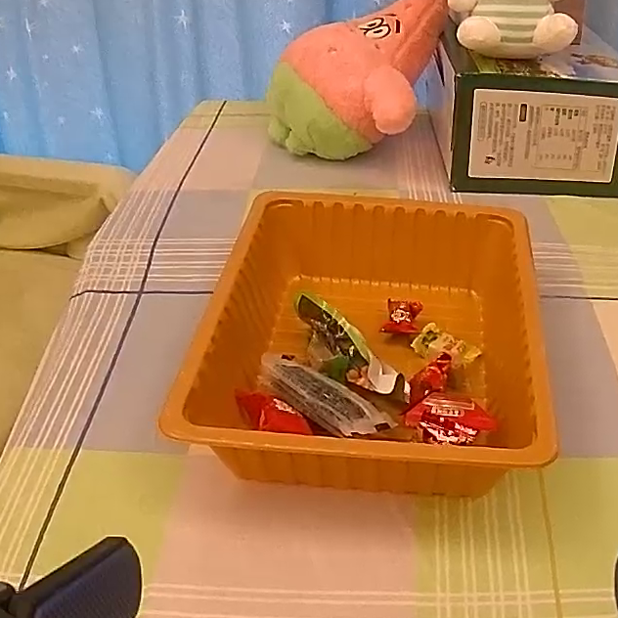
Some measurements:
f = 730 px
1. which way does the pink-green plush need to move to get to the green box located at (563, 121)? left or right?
Right.
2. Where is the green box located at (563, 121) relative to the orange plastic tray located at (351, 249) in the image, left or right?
Right.
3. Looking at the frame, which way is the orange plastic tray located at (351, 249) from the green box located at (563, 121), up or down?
Down.
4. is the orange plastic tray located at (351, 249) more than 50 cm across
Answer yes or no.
No.
